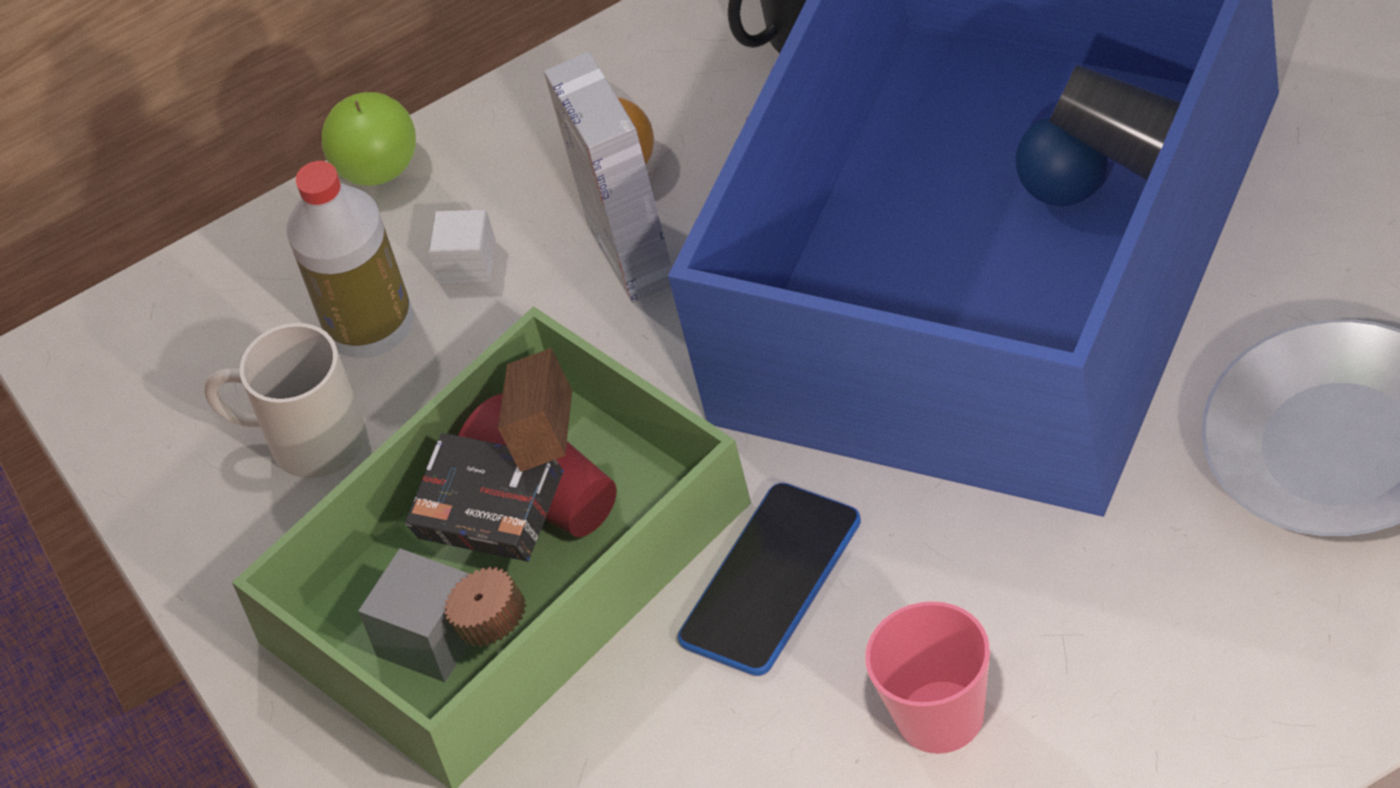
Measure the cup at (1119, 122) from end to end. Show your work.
True size: about 8.0 cm
Edges: (1060, 96), (1163, 141)
Size in the image = sqrt((1163 - 1060)^2 + (141 - 96)^2) = 112 px
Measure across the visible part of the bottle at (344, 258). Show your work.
True size: about 6.8 cm
Edges: (301, 274), (389, 242)
Size in the image = sqrt((389 - 301)^2 + (274 - 242)^2) = 94 px
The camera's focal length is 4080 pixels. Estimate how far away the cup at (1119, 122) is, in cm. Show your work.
Distance = focal length * true size / size in the image = 4080 * 8.0 / 112 = 291.4 cm
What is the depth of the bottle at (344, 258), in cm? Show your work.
Distance = focal length * true size / size in the image = 4080 * 6.8 / 94 = 295.1 cm
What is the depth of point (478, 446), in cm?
283.9
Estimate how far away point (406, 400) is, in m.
2.983
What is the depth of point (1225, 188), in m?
2.938
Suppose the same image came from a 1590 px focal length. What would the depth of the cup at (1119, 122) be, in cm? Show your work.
Distance = focal length * true size / size in the image = 1590 * 8.0 / 112 = 113.6 cm
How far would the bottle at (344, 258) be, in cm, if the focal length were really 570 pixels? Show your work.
Distance = focal length * true size / size in the image = 570 * 6.8 / 94 = 41.2 cm
